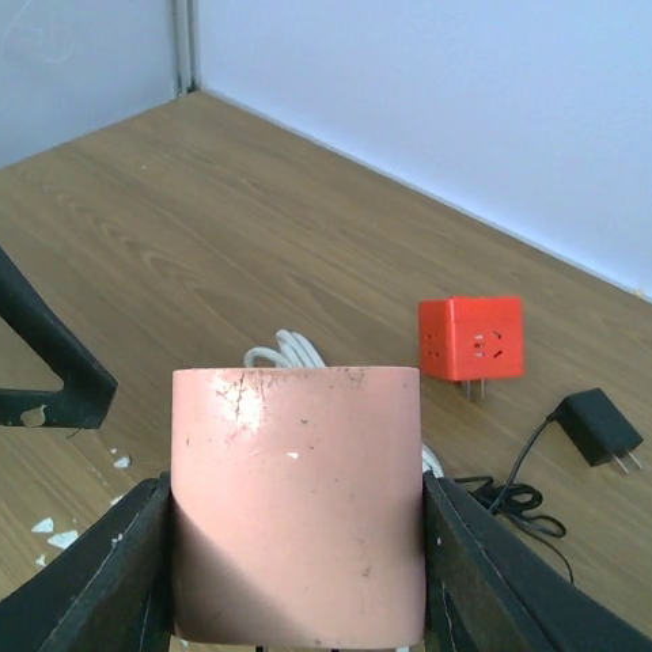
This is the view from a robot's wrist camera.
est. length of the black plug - 6.7 cm
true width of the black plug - 4.1 cm
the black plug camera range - 38.5 cm
